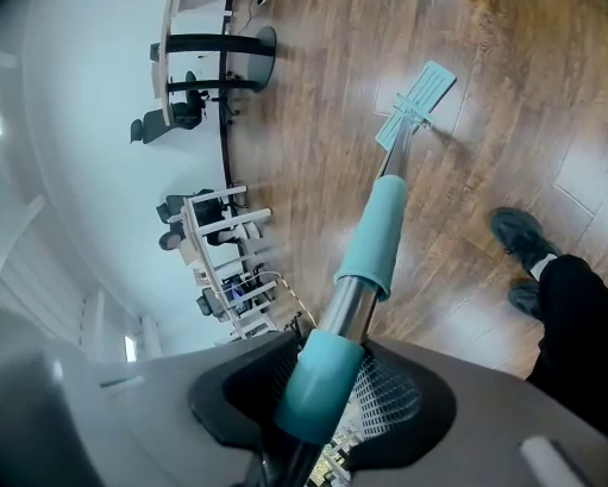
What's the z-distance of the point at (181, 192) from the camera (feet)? 5.8
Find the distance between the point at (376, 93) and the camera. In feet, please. 1.4
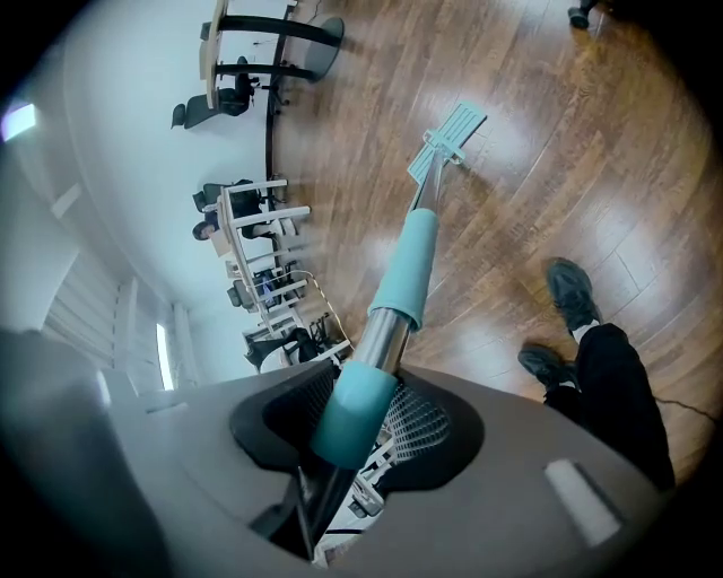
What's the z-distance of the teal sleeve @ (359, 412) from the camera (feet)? 0.2
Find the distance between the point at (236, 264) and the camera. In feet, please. 4.2
